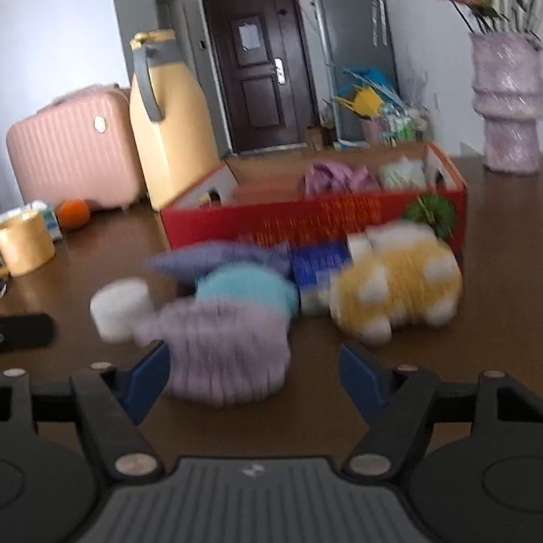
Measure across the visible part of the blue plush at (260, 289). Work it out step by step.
True size ≈ 8.2 cm
Edges: (206, 277), (299, 298)
Size in pixels = √((299 - 206)² + (298 - 277)²) = 95 px
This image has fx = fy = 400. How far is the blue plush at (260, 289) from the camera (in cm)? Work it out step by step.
Distance = focal length × true size / size in pixels = 400 × 8.2 / 95 = 34.5 cm
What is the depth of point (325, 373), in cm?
26.2
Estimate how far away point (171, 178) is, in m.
0.656
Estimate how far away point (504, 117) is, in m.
0.532
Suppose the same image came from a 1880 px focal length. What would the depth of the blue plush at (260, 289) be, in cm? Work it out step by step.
Distance = focal length × true size / size in pixels = 1880 × 8.2 / 95 = 162.3 cm
